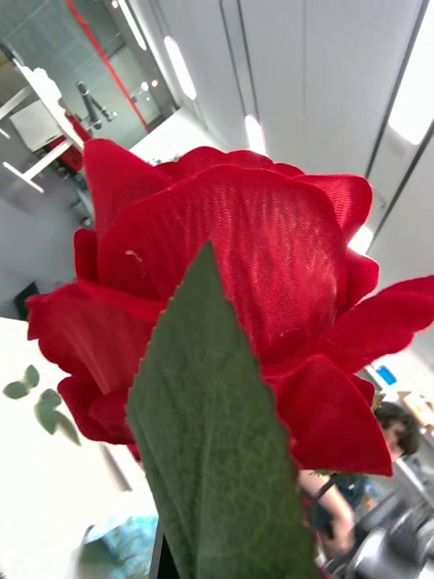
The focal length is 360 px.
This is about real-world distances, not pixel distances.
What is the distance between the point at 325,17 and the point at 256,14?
96.1 centimetres

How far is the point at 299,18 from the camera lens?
113.34 inches

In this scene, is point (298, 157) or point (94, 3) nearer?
point (298, 157)

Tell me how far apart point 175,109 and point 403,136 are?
4.792 m

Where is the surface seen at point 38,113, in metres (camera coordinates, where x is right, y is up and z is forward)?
(-2.480, 2.480, 4.930)

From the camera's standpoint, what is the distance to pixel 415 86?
2.369 metres

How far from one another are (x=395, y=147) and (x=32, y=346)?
10.305ft

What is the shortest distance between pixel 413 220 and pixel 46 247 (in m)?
3.424

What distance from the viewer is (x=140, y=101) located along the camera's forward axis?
623.8 centimetres

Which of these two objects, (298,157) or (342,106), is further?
(298,157)

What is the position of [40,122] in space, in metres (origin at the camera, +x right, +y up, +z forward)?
(-2.457, 2.355, 4.937)

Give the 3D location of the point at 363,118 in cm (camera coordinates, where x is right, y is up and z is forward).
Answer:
(125.6, 145.3, 298.5)

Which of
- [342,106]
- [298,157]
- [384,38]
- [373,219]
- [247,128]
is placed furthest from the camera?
[247,128]

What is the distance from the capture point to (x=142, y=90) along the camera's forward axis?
6.199 metres

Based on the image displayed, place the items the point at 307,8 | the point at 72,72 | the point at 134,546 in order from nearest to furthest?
the point at 134,546
the point at 307,8
the point at 72,72

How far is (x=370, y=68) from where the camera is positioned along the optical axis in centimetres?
259.7

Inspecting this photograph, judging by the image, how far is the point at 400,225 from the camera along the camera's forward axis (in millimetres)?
3501

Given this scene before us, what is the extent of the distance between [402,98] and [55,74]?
547.0cm

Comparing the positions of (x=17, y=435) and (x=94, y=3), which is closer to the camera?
(x=17, y=435)

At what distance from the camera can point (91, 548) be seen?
455mm

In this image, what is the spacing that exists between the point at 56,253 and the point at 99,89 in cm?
406.3

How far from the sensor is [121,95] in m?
6.123

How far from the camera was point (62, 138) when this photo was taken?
4987 mm
